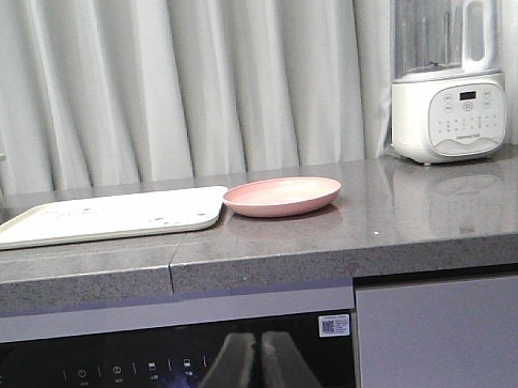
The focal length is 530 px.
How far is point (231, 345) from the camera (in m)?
0.11
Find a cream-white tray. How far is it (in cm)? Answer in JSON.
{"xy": [99, 213], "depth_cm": 96.3}
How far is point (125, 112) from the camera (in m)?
1.25
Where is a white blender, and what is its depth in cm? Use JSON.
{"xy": [448, 84], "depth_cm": 100.5}
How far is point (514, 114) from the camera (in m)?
1.21
